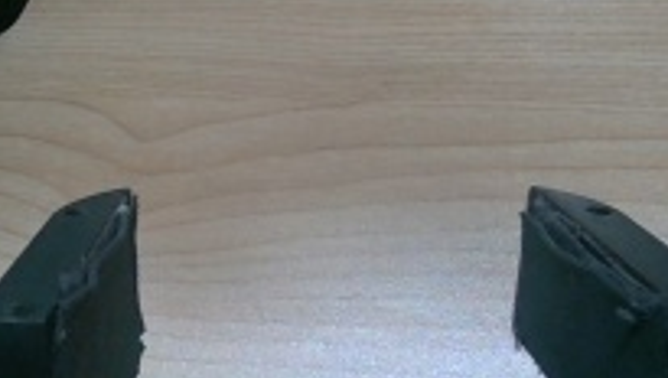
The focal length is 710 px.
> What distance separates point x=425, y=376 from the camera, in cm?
15.3 cm from the camera.
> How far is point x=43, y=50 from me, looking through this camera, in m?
I'd estimate 0.224 m.
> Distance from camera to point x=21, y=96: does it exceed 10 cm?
yep
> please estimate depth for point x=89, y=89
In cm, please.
Its depth is about 21.2 cm.
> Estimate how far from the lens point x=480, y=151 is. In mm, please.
Depth: 177 mm.
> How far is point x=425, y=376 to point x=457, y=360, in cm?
About 0.8 cm apart.
